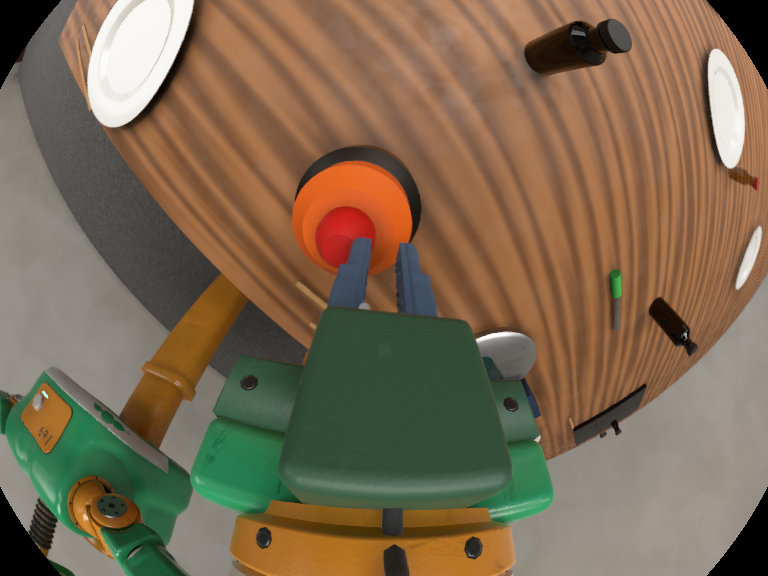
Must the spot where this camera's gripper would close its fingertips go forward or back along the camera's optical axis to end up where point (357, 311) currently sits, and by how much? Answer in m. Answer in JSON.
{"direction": "back", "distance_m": 0.117}

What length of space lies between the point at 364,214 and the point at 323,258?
42 millimetres

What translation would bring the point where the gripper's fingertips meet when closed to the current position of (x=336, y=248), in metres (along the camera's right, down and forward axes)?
(-0.031, -0.002, -0.001)

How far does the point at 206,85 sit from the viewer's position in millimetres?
189

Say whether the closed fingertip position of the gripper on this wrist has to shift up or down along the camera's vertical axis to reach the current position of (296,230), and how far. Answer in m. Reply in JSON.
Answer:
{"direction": "up", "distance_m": 0.024}

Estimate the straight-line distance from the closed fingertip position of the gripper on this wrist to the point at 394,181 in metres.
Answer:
0.07

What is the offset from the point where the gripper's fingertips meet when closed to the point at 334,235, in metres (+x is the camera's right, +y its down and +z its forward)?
(-0.031, -0.010, -0.006)

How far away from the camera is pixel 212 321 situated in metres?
0.58

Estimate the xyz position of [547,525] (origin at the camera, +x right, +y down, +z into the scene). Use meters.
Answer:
(0.975, 1.416, 0.862)

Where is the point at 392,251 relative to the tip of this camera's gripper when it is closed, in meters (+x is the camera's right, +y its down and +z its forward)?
(0.007, -0.006, 0.038)

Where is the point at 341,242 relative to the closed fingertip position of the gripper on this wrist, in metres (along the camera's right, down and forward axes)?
(-0.027, -0.006, -0.003)

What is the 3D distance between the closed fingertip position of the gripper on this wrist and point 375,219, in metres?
0.03

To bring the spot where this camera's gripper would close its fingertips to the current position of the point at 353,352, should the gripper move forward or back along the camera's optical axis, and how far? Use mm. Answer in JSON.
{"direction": "back", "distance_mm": 126}

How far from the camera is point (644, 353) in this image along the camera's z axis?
442mm

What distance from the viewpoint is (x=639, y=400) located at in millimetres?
579

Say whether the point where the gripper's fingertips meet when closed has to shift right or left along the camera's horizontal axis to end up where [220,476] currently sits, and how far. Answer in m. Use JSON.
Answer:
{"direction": "left", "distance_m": 0.032}

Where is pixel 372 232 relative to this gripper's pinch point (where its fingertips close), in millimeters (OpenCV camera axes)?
(-8, -15, 10)

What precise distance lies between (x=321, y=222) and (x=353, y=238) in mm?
29

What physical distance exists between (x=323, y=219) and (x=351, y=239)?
0.03 metres

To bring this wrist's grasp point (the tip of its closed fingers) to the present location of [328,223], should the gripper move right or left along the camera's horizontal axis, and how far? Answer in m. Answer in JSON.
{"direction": "left", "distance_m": 0.037}
